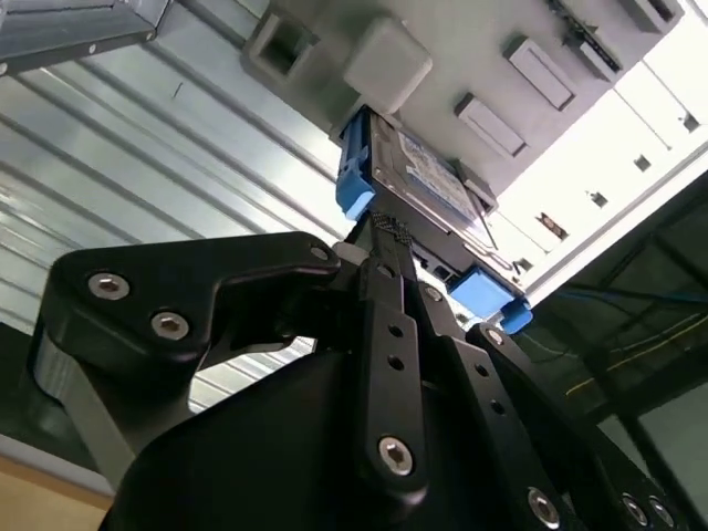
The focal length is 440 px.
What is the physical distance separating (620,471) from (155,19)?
34.0 centimetres

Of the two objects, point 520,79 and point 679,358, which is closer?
point 520,79

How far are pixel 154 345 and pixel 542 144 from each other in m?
0.328

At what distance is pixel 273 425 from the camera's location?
0.224 ft

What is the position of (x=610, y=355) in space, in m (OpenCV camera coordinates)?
(0.879, 0.314, 1.482)

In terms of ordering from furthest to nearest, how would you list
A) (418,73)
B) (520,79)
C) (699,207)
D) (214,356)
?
(699,207) → (520,79) → (418,73) → (214,356)

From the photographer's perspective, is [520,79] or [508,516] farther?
[520,79]

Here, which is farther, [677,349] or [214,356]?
[677,349]

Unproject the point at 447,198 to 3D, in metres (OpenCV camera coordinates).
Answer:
(0.053, -0.036, 0.242)

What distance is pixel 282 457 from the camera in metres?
0.064

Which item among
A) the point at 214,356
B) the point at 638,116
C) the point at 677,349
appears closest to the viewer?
the point at 214,356

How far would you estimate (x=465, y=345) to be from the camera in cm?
10.1

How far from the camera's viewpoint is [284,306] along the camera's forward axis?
0.353ft

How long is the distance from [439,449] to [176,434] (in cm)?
4.4

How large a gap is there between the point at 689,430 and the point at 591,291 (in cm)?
72.2

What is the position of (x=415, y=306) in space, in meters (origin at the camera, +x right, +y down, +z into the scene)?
(0.017, 0.012, 0.120)

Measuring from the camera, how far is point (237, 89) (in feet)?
1.050

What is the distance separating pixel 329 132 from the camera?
329mm

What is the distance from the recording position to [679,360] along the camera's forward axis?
4.861ft

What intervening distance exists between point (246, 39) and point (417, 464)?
313 millimetres

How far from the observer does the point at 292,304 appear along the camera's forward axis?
10.8 cm

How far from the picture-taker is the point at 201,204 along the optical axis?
37.2 cm

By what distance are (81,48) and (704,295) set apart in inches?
65.63
